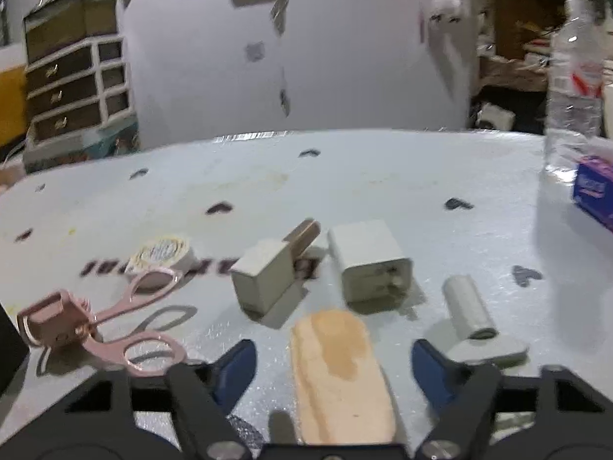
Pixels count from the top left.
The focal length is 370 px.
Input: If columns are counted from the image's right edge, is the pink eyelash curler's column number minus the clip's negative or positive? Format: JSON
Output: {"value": "positive"}
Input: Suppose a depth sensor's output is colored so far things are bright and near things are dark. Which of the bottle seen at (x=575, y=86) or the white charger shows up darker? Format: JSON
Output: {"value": "the white charger"}
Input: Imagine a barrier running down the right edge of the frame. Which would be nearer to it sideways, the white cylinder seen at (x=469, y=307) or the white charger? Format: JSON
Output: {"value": "the white cylinder"}
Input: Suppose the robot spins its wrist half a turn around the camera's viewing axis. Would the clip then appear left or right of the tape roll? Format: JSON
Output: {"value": "left"}
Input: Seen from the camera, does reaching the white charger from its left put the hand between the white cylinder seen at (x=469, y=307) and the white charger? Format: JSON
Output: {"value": "no"}
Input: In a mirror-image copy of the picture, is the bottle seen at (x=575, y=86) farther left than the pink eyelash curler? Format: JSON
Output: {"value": "yes"}
